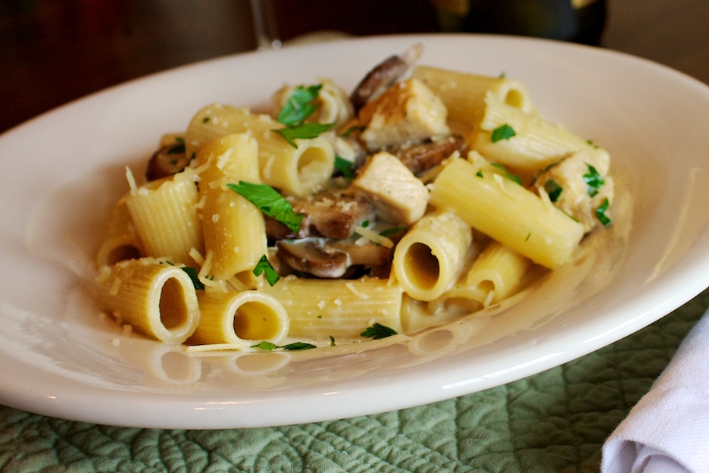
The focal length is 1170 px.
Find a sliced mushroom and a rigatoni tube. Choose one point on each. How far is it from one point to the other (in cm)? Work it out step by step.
Sliced mushroom: at (330, 256), depth: about 35.8 cm
Rigatoni tube: at (507, 213), depth: about 35.7 cm
Difference across the image: about 5.5 cm
Depth difference = 35.8 - 35.7 = 0.1 cm
Distance = sqrt(difference across the image^2 + depth difference^2) = sqrt(5.5^2 + 0.1^2) = 5.5 cm
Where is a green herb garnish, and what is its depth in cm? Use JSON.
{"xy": [269, 202], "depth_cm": 36.0}
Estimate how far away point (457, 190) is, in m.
0.36
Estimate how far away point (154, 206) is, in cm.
35.7
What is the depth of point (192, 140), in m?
0.39
